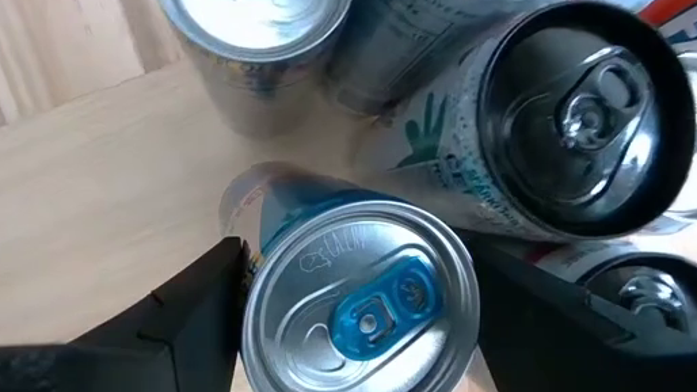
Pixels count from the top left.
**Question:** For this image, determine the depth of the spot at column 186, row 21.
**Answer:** 10.7 centimeters

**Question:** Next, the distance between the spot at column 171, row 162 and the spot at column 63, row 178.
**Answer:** 5.6 centimeters

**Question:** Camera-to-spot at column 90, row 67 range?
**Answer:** 26.4 centimeters

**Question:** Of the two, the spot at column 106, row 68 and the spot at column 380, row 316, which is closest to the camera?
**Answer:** The spot at column 380, row 316

